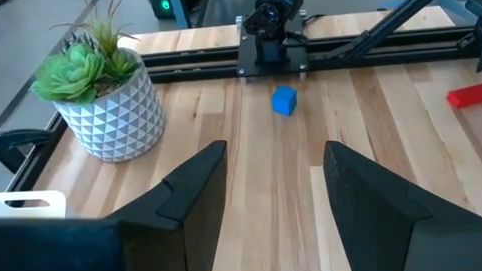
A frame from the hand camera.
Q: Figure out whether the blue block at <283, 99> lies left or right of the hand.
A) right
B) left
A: A) right
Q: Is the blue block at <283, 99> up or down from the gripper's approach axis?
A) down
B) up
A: A) down
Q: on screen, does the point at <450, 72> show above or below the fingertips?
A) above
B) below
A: A) above
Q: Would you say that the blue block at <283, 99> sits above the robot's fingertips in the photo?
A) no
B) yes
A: B) yes
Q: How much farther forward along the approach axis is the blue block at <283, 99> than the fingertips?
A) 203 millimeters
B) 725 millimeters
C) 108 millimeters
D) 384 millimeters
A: D) 384 millimeters
